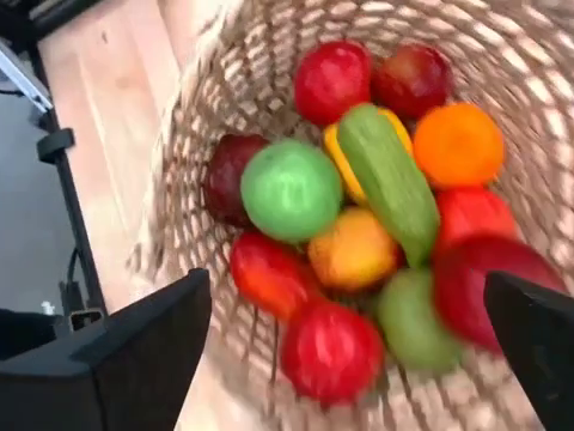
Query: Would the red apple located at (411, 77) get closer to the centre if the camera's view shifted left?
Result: No.
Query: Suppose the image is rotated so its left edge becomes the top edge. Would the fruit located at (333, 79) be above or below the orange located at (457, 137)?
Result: Above.
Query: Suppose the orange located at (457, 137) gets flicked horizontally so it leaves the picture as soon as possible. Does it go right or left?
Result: Right.
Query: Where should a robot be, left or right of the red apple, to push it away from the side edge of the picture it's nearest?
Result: Right.
